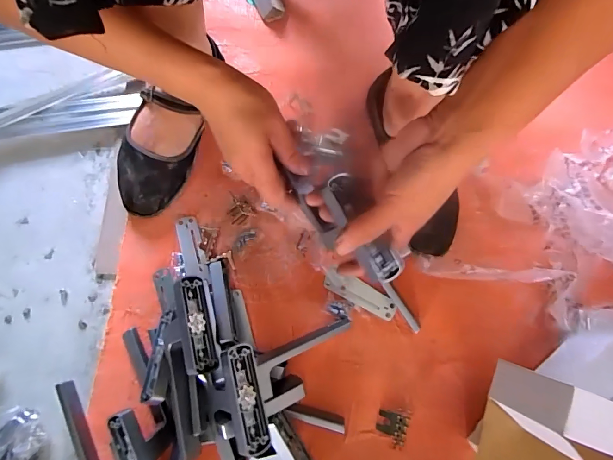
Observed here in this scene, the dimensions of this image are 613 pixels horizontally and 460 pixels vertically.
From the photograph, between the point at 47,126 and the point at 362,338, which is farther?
the point at 47,126

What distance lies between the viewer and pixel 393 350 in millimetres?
457

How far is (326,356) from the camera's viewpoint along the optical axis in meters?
0.453

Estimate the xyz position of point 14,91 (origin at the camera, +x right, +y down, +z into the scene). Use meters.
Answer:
(-0.425, -0.201, 0.526)

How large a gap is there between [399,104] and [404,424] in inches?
14.14

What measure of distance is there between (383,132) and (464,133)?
0.209 m

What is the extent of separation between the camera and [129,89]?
1.765 feet

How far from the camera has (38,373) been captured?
0.436 metres

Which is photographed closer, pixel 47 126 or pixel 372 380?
pixel 372 380

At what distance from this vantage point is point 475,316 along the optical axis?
461 millimetres

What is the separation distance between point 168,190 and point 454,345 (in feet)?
1.336

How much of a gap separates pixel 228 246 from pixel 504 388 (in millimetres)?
346

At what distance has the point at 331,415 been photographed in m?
0.434

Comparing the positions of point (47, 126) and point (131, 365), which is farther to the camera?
point (47, 126)

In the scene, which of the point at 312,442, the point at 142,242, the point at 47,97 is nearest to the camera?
the point at 312,442

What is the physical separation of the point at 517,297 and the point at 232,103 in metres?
0.411

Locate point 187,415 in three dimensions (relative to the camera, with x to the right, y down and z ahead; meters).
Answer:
(-0.124, 0.193, 0.384)

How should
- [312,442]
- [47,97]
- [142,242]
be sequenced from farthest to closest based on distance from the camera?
[47,97]
[142,242]
[312,442]

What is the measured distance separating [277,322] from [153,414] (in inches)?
6.90

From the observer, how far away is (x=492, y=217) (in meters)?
0.491

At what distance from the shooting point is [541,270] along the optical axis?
0.443 meters

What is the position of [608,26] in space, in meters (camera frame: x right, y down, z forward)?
(0.189, -0.127, 0.230)

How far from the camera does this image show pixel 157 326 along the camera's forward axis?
17.96 inches
